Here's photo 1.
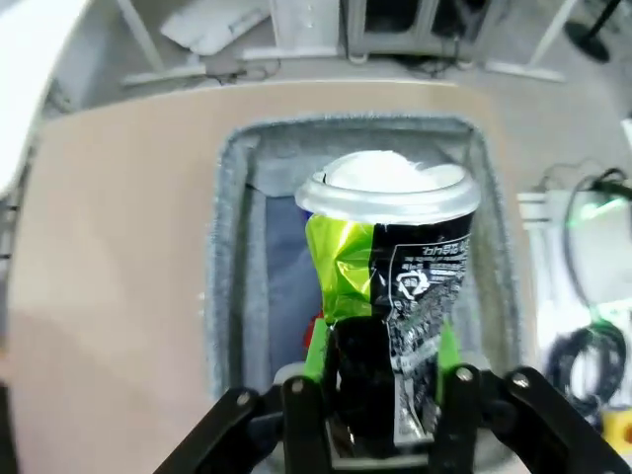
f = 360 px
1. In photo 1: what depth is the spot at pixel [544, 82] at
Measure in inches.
51.2 in
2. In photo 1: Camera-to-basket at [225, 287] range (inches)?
9.9 in
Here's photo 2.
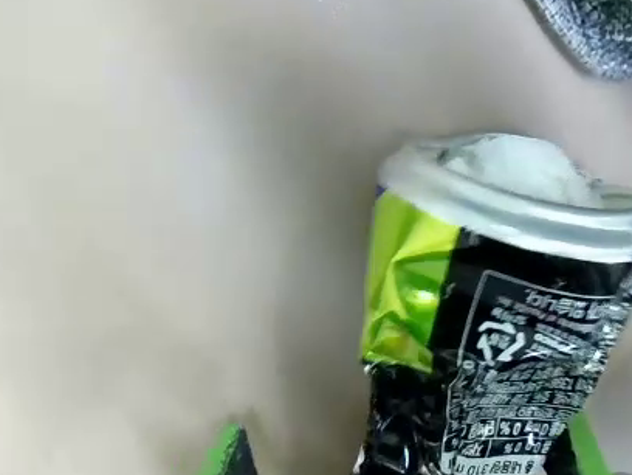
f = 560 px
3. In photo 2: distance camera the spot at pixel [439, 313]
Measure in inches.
3.5 in
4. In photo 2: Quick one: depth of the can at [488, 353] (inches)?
3.5 in
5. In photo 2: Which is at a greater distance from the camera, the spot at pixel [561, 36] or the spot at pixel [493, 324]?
the spot at pixel [561, 36]
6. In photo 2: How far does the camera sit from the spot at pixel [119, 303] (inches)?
5.7 in
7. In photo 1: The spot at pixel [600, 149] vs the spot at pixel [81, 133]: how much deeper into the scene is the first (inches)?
32.4 in
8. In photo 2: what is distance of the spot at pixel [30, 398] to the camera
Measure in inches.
6.2 in
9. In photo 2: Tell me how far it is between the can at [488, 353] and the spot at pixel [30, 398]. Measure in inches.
5.6 in
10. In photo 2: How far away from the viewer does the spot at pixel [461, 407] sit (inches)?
3.7 in
